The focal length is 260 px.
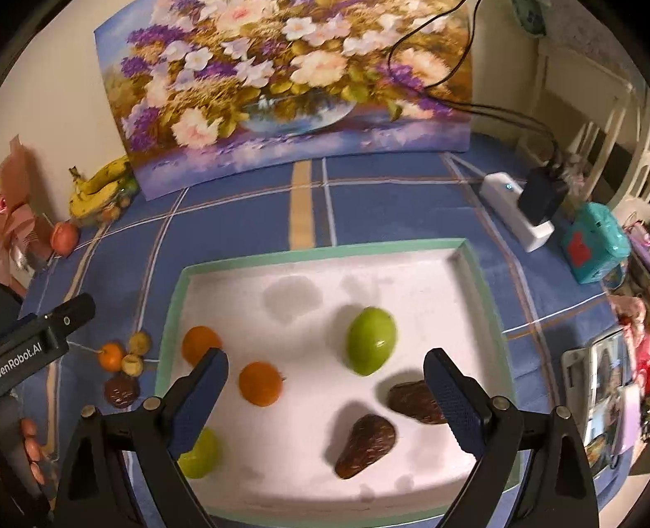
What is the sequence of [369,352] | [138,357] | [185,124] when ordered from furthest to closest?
[185,124] → [138,357] → [369,352]

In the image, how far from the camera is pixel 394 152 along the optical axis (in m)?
0.364

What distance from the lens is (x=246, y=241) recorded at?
0.276 m

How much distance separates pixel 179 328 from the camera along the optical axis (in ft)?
0.701

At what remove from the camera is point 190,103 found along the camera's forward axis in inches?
11.15

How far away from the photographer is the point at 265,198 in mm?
319

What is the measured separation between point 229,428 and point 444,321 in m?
0.209

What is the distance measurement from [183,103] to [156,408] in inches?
15.74

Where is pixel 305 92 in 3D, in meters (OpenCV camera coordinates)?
(-0.027, -0.242, 0.297)

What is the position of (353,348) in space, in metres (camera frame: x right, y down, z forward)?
(0.021, 0.060, 0.175)

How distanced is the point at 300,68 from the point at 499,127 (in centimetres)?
41.8

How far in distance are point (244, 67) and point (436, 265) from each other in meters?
0.355

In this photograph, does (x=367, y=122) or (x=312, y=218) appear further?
(x=367, y=122)

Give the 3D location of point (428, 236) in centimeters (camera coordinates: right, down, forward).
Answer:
(11.2, -3.1, 25.8)

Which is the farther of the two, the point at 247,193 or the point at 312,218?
the point at 247,193

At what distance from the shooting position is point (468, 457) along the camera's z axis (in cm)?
13.2

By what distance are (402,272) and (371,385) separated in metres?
0.111

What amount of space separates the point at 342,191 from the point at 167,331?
25.3cm

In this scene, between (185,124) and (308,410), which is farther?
(185,124)

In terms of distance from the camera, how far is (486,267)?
0.227 meters

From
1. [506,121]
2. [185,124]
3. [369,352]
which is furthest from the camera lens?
[506,121]

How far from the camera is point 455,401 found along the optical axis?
70 millimetres

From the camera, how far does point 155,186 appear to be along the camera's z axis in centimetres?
36.7
